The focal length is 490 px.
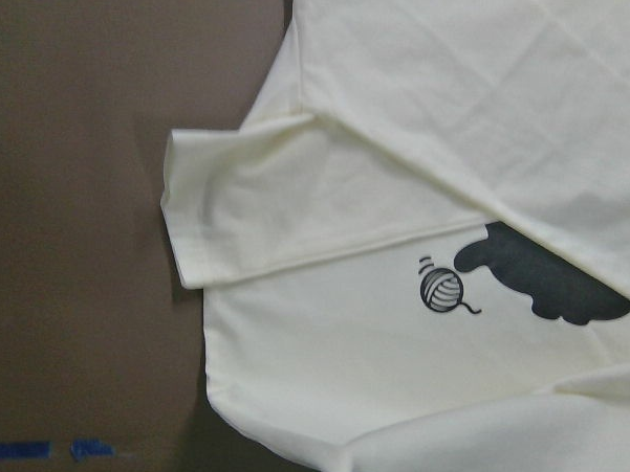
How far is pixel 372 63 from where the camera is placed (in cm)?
32.5

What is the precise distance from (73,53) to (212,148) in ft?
0.327

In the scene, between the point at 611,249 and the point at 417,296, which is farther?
the point at 611,249

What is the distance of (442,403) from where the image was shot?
1.055 ft

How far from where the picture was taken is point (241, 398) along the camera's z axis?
0.300 metres

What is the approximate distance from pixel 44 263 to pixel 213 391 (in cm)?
12.9

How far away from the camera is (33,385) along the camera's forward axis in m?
0.290

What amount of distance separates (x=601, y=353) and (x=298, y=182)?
0.244 m

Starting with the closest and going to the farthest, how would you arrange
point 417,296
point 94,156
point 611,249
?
point 94,156 < point 417,296 < point 611,249

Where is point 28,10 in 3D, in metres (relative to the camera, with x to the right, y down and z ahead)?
(-0.172, -0.135, 0.292)

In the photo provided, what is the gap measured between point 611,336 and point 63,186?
38.1cm

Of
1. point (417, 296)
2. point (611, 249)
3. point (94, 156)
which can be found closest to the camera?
point (94, 156)

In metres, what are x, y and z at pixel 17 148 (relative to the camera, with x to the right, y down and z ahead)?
(-0.179, -0.053, 0.292)

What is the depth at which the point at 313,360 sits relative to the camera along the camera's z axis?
1.020ft

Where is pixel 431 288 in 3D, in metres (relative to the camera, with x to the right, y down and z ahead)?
(0.078, 0.035, 0.328)

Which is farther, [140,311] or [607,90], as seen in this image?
[607,90]

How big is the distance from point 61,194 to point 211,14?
146 mm

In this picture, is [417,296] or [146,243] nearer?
[146,243]

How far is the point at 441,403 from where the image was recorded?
1.054 ft

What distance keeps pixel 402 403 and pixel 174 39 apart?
0.273 m

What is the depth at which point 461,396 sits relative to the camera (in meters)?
0.324

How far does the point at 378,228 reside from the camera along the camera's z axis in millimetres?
322

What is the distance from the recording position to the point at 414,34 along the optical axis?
0.330 m
